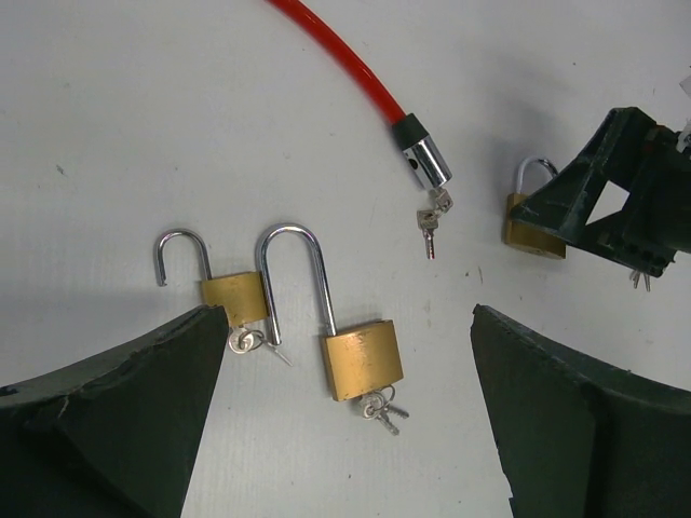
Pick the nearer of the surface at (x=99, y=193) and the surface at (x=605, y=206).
The surface at (x=99, y=193)
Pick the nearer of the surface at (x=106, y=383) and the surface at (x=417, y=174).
The surface at (x=106, y=383)
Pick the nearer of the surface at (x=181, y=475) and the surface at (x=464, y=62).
The surface at (x=181, y=475)
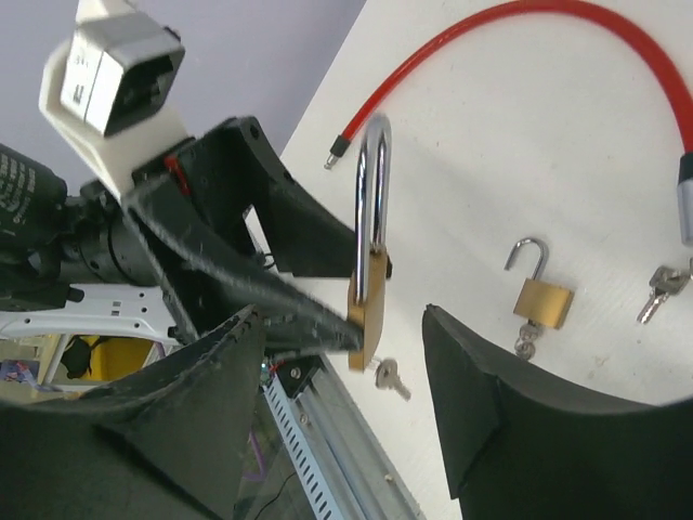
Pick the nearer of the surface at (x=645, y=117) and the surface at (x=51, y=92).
The surface at (x=51, y=92)
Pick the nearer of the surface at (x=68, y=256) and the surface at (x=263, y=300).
The surface at (x=263, y=300)
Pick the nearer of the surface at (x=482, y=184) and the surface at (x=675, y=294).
The surface at (x=675, y=294)
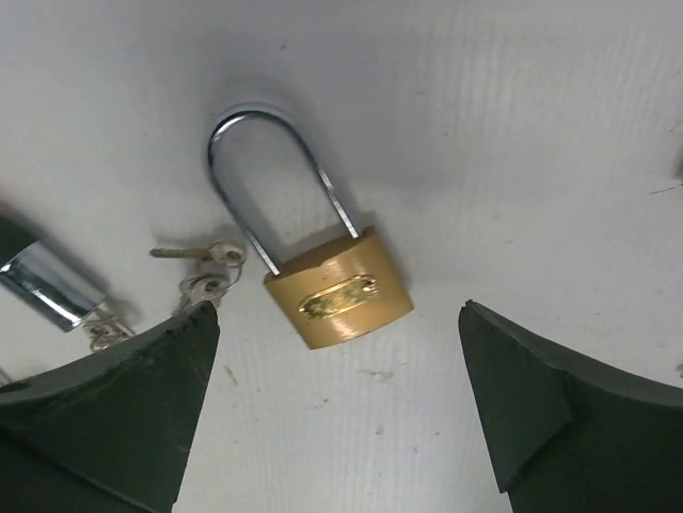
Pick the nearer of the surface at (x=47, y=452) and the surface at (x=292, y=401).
The surface at (x=47, y=452)
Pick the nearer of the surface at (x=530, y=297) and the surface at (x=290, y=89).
The surface at (x=290, y=89)
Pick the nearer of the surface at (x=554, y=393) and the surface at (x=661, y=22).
The surface at (x=554, y=393)
